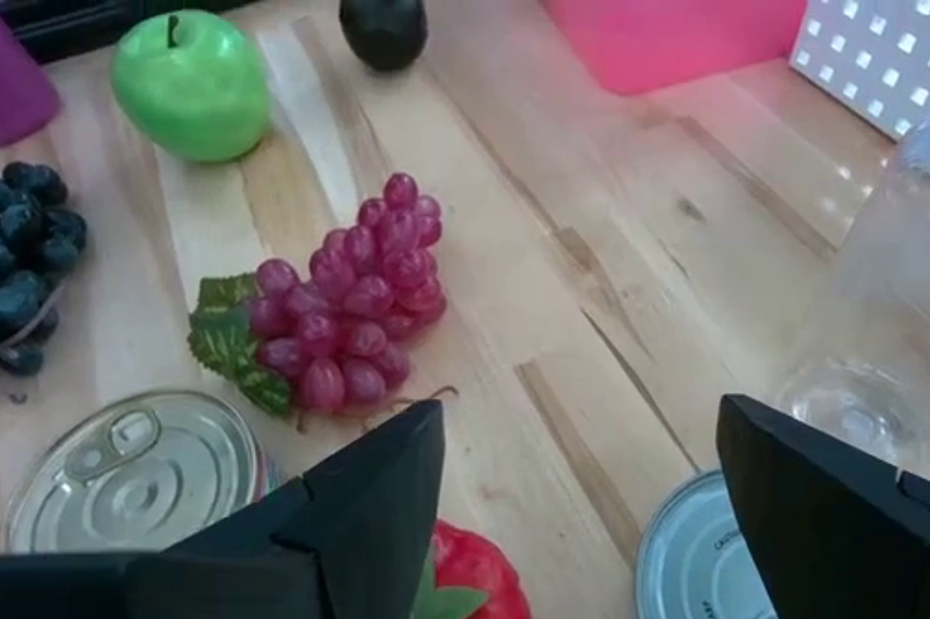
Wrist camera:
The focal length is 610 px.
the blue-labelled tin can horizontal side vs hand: Right
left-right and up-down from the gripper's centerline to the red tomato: 1 inch to the left; 3 inches down
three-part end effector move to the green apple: 8 inches to the left; 3 inches up; 10 inches forward
